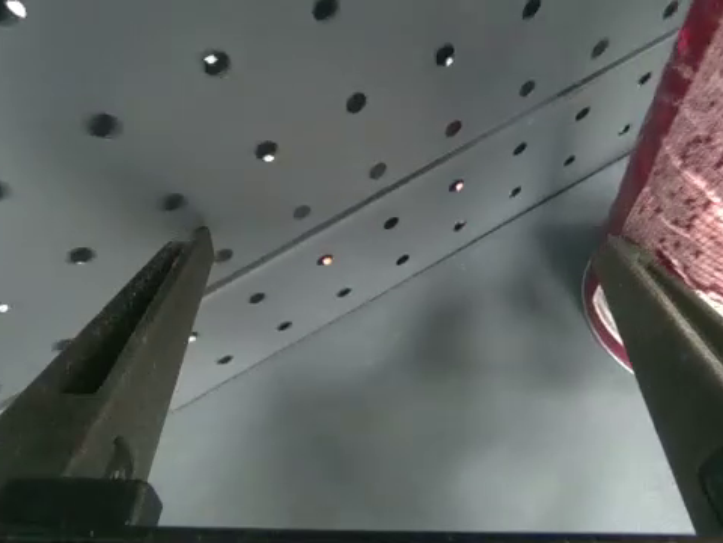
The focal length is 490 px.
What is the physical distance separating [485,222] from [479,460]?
0.08 meters

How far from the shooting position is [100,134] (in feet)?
0.31

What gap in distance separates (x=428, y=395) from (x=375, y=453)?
0.085 ft

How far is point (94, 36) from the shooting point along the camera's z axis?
8.2 cm

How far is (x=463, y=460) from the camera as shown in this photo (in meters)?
0.15

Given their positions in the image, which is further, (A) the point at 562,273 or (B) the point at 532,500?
(A) the point at 562,273

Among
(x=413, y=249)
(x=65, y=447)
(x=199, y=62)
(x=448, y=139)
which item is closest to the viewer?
(x=65, y=447)

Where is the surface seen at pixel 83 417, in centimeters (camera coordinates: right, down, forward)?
(-4.2, 2.2, 7.4)

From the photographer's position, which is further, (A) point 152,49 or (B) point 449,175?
(B) point 449,175

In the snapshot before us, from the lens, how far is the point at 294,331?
0.18 metres

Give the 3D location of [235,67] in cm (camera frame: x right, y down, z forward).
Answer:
(-2.5, -4.0, 9.7)

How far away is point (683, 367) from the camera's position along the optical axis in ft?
0.30

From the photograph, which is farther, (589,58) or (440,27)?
(589,58)

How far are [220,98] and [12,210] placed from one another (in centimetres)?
4.7

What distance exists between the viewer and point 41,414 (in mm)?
75

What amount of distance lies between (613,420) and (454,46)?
0.12m

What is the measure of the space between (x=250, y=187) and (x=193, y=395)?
9.5 centimetres

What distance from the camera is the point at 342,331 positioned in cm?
18.4

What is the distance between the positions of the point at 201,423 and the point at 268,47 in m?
0.14

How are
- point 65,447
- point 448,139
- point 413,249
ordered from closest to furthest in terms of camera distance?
1. point 65,447
2. point 448,139
3. point 413,249

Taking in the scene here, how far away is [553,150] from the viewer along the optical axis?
0.17 metres

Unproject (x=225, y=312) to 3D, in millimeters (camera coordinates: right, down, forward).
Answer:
(-43, 13, 155)

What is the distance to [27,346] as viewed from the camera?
12.8 centimetres
